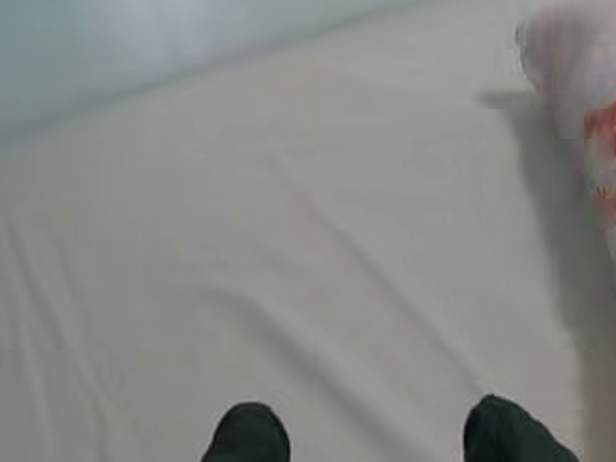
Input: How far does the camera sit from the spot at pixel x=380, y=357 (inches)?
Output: Around 22.2 in.
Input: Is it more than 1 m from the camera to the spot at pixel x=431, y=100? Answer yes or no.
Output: no
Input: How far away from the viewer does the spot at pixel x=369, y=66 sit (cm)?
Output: Somewhere near 89.8 cm.
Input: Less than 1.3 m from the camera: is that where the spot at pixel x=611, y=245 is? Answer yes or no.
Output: yes
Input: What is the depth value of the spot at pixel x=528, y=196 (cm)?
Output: Depth: 66.9 cm.
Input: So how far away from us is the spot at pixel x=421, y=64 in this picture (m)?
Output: Looks like 0.882 m.
